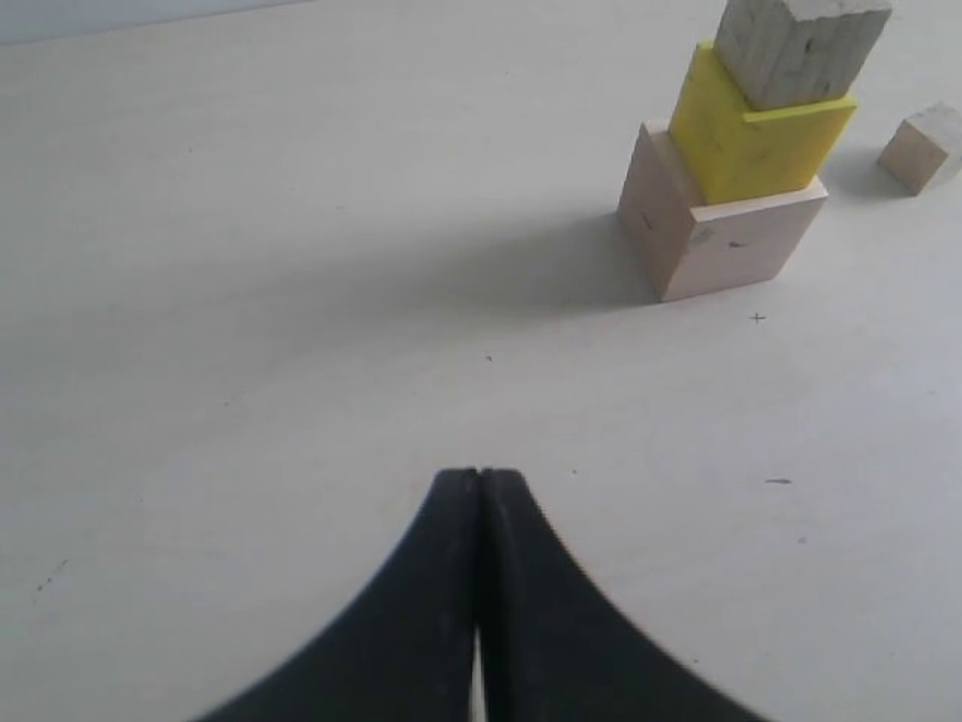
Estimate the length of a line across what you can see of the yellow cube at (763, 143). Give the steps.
Real size ≈ 8.2 cm
Edges: (676, 110), (822, 166)
Size in the image = √((822 - 676)² + (166 - 110)²) = 156 px
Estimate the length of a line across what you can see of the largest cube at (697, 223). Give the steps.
Real size ≈ 10.9 cm
Edges: (620, 196), (789, 256)
Size in the image = √((789 - 620)² + (256 - 196)²) = 179 px
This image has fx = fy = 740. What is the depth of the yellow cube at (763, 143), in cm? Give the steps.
Depth = focal length · real size / size in the image = 740 · 8.2 / 156 = 38.9 cm
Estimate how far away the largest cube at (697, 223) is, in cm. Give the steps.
Depth = focal length · real size / size in the image = 740 · 10.9 / 179 = 45.1 cm
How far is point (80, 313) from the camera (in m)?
0.451
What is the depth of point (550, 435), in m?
0.413
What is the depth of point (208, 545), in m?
0.378
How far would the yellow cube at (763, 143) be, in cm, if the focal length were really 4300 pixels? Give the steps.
Depth = focal length · real size / size in the image = 4300 · 8.2 / 156 = 226.0 cm
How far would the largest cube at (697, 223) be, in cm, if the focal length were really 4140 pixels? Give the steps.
Depth = focal length · real size / size in the image = 4140 · 10.9 / 179 = 252.1 cm
